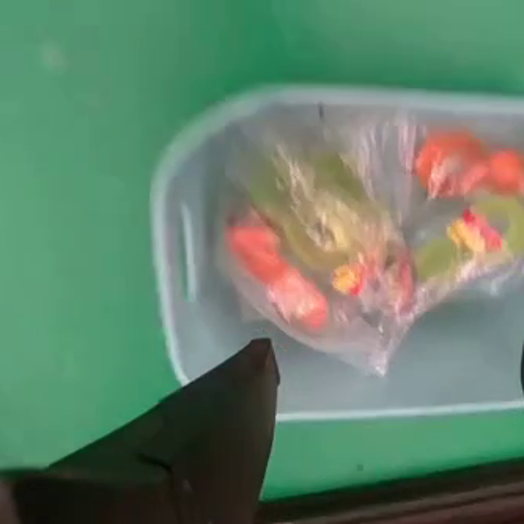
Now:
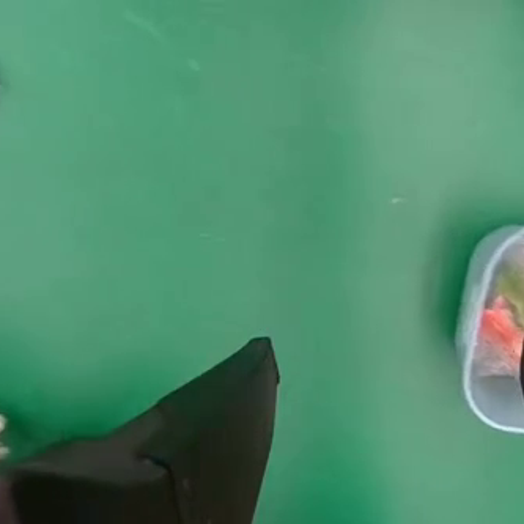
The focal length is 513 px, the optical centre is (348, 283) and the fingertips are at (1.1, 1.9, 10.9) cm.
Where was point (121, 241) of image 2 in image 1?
out of view
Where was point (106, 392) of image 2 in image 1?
out of view
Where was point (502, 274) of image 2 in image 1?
[252, 174]
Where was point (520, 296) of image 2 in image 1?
[284, 210]
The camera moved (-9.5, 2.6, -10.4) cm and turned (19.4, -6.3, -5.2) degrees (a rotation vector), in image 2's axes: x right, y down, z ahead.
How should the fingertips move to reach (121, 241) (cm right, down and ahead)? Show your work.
In image 1: out of view, so can't triangulate
Estimated depth ≈ 28.5 cm
Right of the camera = (x - centre x) × depth / focal length = (121 - 348) × 28.5 / 513 = -12.6 cm
Down from the camera = (y - centre y) × depth / focal length = (241 - 283) × 28.5 / 513 = -2.3 cm
From the fingertips = (right, down, depth) - fingertips = (-12.6, -2.3, 28.5) - (1.1, 1.9, 10.9) = (-13.7, -4.2, 17.6) cm
Would the fingertips close on that exact spot? no
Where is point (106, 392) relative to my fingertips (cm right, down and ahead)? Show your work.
In image 1: out of view, so can't triangulate
Estimated depth ≈ 30.6 cm
Right of the camera ≈ -14.6 cm
Down from the camera ≈ 6.6 cm
From the fingertips = (right, down, depth) - fingertips = (-14.6, 6.6, 30.6) - (1.1, 1.9, 10.9) = (-15.7, 4.7, 19.7) cm
Would the fingertips close on that exact spot? no
